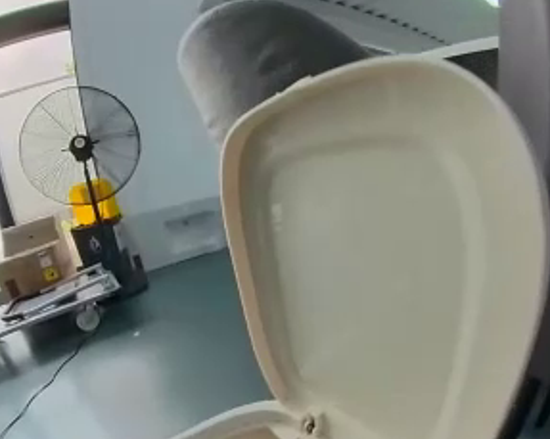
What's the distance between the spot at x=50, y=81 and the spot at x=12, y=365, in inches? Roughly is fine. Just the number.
102

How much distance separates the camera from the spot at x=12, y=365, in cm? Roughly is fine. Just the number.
107

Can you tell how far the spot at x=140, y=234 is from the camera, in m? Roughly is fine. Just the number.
2.47

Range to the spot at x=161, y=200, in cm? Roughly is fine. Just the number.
261

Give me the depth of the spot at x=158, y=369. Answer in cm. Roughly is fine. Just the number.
95

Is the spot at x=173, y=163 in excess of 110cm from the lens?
Yes

